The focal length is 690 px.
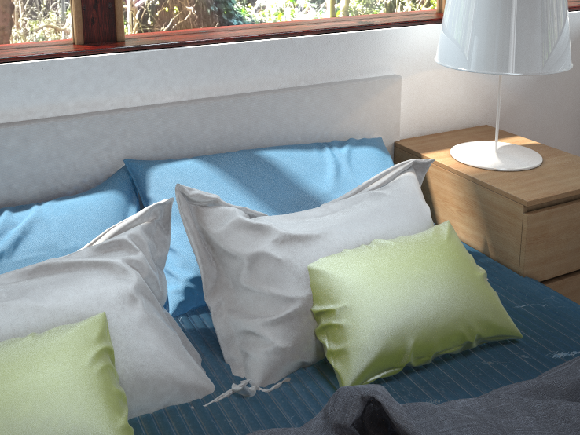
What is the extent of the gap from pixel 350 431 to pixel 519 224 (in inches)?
39.3

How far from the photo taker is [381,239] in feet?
5.55

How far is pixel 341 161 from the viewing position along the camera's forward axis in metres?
2.10

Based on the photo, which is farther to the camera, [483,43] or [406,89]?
[406,89]

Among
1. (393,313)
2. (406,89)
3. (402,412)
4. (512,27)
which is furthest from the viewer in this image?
(406,89)

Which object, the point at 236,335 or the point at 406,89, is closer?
the point at 236,335

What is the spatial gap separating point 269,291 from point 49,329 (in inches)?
18.6

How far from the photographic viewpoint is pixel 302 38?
212 centimetres

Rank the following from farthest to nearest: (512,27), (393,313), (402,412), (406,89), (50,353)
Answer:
(406,89)
(512,27)
(393,313)
(50,353)
(402,412)

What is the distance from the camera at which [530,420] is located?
1248 millimetres

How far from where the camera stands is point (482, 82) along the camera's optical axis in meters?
2.54

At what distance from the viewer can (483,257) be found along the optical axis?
2.09 meters

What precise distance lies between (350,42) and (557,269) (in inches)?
36.0

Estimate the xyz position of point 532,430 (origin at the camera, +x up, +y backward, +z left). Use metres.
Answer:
(-0.34, -1.23, -0.39)

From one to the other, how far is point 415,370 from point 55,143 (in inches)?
42.2

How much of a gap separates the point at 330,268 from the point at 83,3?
1038 mm

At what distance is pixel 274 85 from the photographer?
2.13 meters

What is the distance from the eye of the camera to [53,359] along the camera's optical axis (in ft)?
4.25

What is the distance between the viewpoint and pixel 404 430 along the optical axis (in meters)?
1.13

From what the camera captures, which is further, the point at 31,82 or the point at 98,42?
the point at 98,42

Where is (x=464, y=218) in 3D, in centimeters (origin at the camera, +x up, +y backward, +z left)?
(0, -216, -53)

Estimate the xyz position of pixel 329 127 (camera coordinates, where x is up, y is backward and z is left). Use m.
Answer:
(0.29, -2.24, -0.13)

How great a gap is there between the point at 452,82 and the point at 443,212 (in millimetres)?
528
